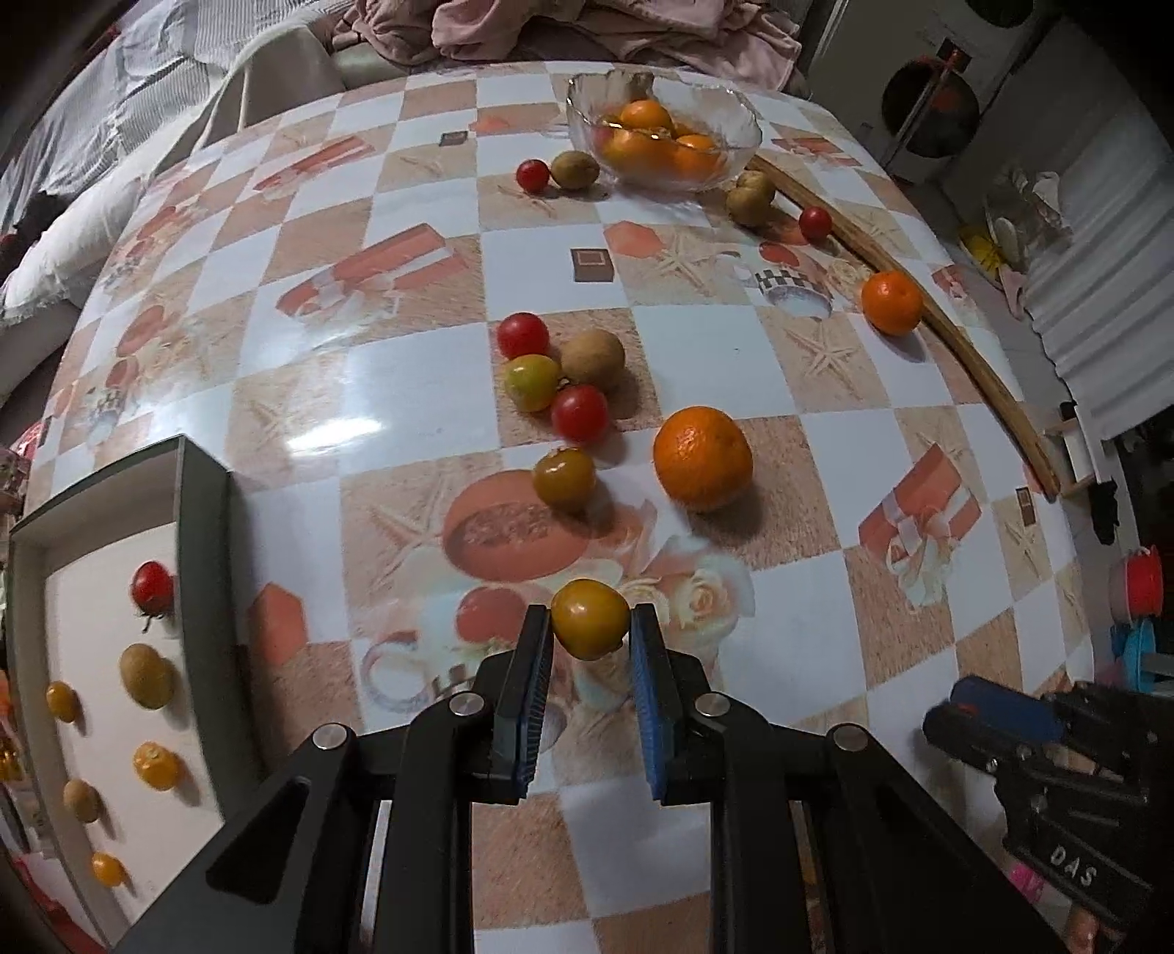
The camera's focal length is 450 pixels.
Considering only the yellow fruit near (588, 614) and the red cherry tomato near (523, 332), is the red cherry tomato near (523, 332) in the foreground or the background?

The background.

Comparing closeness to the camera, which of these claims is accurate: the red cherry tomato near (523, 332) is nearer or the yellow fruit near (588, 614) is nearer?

The yellow fruit is nearer.

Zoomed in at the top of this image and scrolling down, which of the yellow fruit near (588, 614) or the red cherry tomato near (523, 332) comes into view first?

The red cherry tomato.

